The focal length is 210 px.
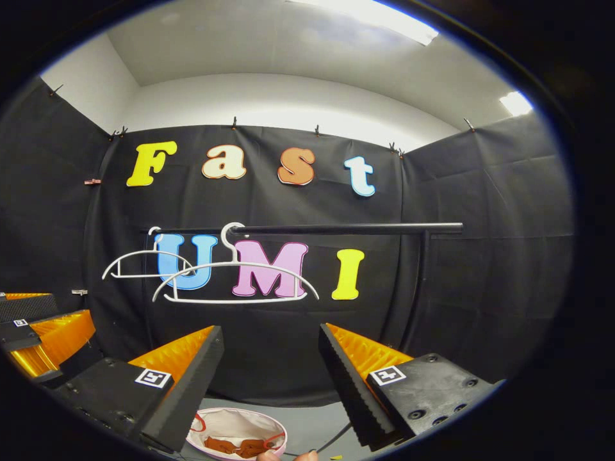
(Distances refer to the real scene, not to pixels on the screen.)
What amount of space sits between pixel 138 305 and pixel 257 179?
1008mm

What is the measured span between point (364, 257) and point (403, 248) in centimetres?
31.0

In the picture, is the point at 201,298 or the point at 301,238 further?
the point at 301,238

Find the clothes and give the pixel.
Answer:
(252, 447)

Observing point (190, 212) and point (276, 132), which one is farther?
point (276, 132)

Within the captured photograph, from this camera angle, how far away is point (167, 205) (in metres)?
0.843

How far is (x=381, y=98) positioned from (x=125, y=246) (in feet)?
8.775

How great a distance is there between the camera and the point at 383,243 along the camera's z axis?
1.180m

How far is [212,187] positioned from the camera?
0.943 meters

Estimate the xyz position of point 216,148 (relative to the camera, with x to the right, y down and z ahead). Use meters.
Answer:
(-0.480, -0.523, 0.973)

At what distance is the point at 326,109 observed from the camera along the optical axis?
4.676 ft

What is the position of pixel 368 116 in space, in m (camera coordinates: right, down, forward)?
(0.614, -1.160, 1.552)

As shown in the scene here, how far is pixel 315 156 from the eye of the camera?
1.170 m

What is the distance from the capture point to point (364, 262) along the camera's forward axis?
44.01 inches

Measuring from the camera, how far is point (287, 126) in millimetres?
1285

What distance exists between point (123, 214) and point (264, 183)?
816 mm

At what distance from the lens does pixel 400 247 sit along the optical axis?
1220 mm

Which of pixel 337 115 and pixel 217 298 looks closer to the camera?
pixel 217 298
